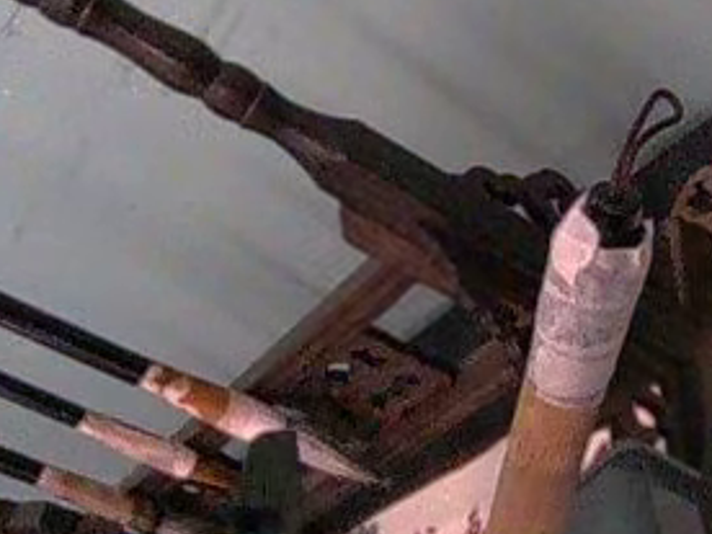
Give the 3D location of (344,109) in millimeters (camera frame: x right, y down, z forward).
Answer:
(-4, -61, 390)

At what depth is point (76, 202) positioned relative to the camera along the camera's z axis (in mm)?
463

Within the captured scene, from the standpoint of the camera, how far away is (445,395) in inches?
12.04

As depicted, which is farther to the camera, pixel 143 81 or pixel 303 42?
pixel 143 81

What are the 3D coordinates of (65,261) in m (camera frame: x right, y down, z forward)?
(-0.137, -0.004, 0.501)

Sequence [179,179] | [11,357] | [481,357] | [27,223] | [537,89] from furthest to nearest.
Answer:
[11,357]
[27,223]
[179,179]
[537,89]
[481,357]

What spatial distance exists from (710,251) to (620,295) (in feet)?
0.573

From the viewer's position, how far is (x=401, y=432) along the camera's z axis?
323 mm

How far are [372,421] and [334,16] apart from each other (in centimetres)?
14.0

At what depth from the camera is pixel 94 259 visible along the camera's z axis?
0.496m

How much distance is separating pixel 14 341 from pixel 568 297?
1.527 feet

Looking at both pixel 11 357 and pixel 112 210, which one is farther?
pixel 11 357

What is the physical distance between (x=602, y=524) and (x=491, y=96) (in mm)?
198

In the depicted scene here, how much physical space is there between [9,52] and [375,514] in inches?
9.32

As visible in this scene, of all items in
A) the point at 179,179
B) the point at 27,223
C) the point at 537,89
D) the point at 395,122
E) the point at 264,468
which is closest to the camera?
the point at 264,468

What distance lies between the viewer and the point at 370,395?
31.6 centimetres

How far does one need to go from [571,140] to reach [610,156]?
1.7 cm

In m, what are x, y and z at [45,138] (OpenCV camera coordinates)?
(-0.128, -0.054, 0.432)

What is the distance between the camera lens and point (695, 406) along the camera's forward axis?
0.864 feet

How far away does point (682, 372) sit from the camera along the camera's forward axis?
26.9cm

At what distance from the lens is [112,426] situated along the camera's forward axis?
33.2 centimetres

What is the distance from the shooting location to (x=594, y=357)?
0.510 ft

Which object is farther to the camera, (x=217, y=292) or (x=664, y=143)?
(x=217, y=292)
